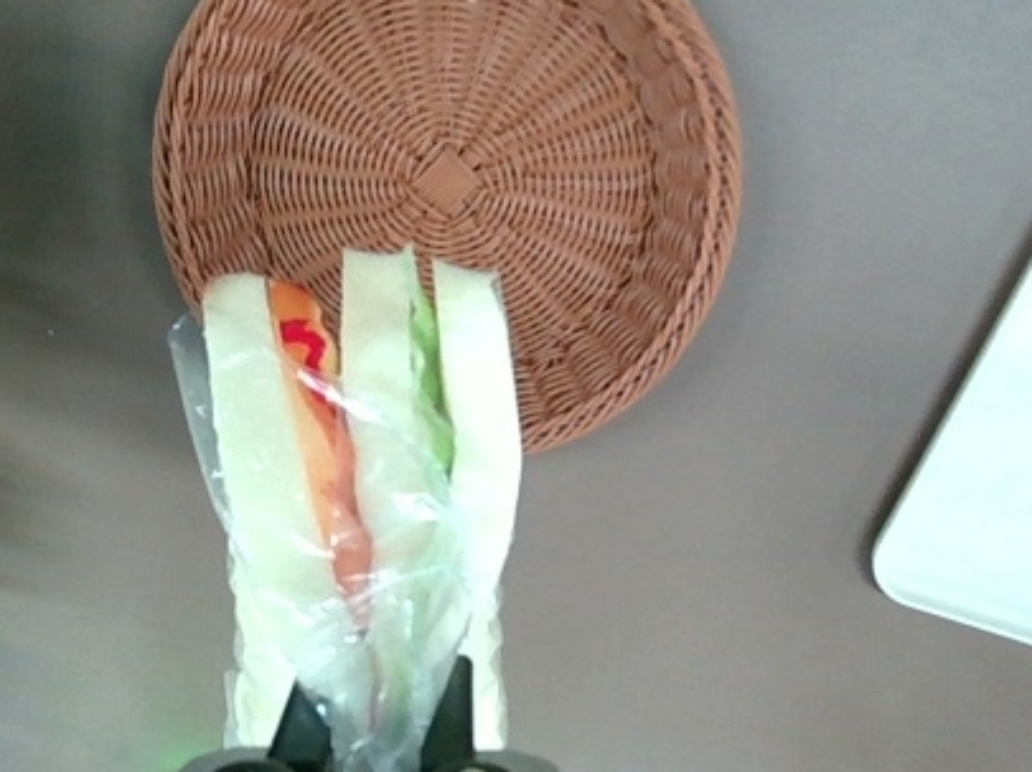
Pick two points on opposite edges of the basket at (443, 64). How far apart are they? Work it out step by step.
Physical span ≈ 28.5 cm
Edge pixels: (189, 20), (728, 251)
Apparent span = √((728 − 189)² + (251 − 20)²) = 586 px
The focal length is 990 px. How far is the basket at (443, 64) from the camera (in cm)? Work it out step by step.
Depth = focal length × physical span ÷ apparent span = 990 × 28.5 ÷ 586 = 48.1 cm
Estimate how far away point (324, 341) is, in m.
0.164
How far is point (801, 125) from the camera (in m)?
0.511
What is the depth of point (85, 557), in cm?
65.4
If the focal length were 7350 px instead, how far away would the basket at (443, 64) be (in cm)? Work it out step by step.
Depth = focal length × physical span ÷ apparent span = 7350 × 28.5 ÷ 586 = 357.5 cm
